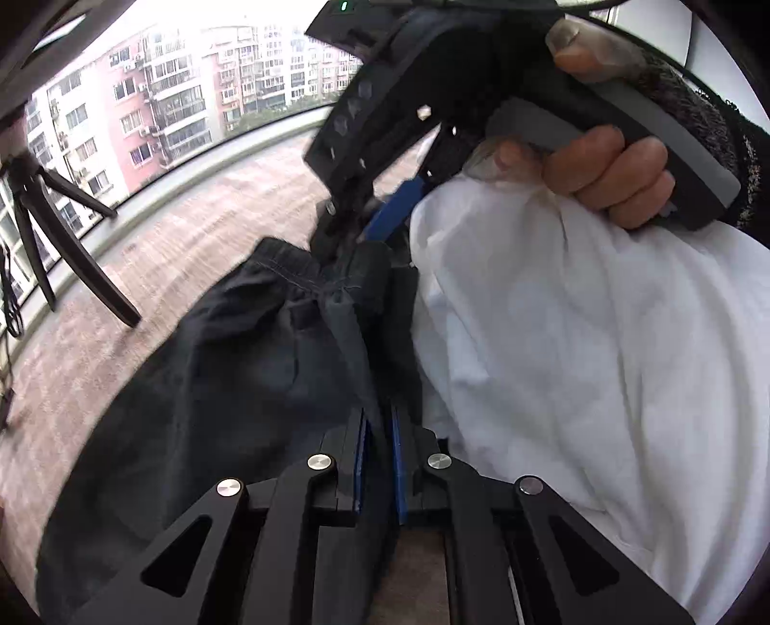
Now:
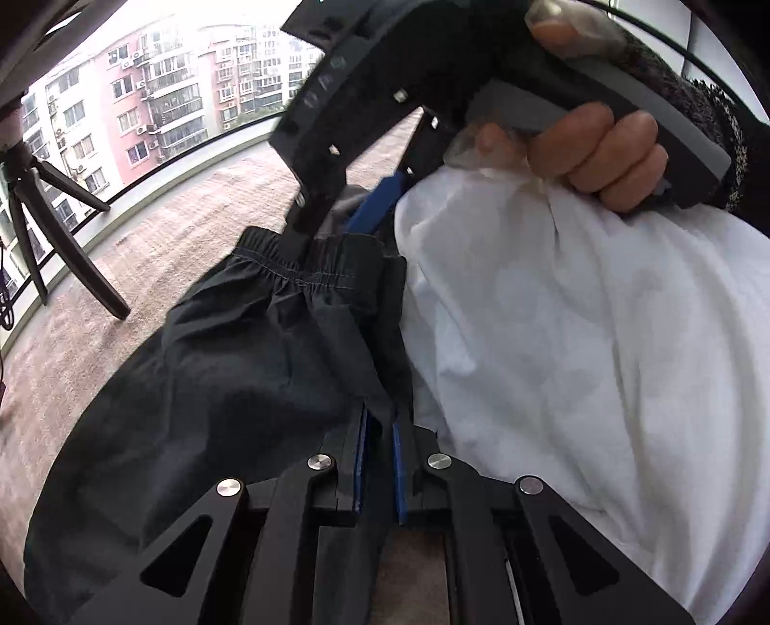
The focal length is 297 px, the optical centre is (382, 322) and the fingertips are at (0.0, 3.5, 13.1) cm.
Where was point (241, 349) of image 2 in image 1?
[252, 355]
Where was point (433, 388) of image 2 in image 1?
[446, 397]
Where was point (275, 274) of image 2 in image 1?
[290, 283]
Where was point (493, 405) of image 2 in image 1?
[502, 412]
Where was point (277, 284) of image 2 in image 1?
[292, 292]
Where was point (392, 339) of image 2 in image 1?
[400, 346]
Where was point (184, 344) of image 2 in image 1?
[196, 352]
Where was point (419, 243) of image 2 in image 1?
[440, 259]
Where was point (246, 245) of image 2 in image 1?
[263, 253]
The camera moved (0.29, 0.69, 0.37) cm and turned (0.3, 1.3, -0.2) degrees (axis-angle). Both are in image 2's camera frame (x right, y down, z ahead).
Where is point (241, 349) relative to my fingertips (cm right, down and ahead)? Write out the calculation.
Match in image 1: (252, 355)
Lens distortion: small
With the camera's turn undone = (252, 355) rotated by (-0.3, -1.3, 0.2) degrees = (244, 356)
Disparity in y = 356 − 349 = 7 px, too small to triangulate
Depth by eye ≈ 13.5 cm
Right of the camera ≈ -7.0 cm
Down from the camera ≈ 1.4 cm
Offset = (right, down, depth) − fingertips = (-7.0, 1.4, 13.5) − (0.0, 3.5, 13.1) = (-7.0, -2.1, 0.4) cm
Between the fingers? no
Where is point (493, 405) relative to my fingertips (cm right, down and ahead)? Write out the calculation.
Match in image 1: (502, 412)
Lens distortion: too large to triangulate
Depth by eye ≈ 11.1 cm
Right of the camera ≈ 4.5 cm
Down from the camera ≈ 3.4 cm
Offset = (right, down, depth) − fingertips = (4.5, 3.4, 11.1) − (0.0, 3.5, 13.1) = (4.5, -0.1, -2.0) cm
Between the fingers? maybe
